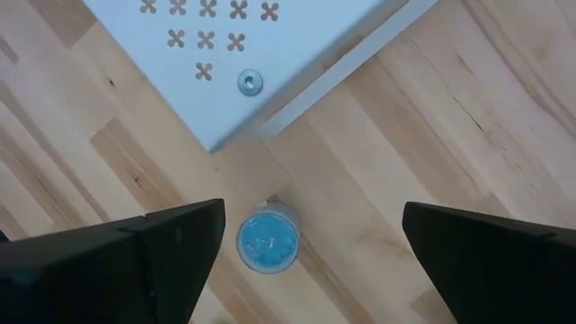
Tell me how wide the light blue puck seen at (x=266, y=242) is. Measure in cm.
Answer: about 5.0 centimeters
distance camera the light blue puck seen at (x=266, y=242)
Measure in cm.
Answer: about 23.8 centimeters
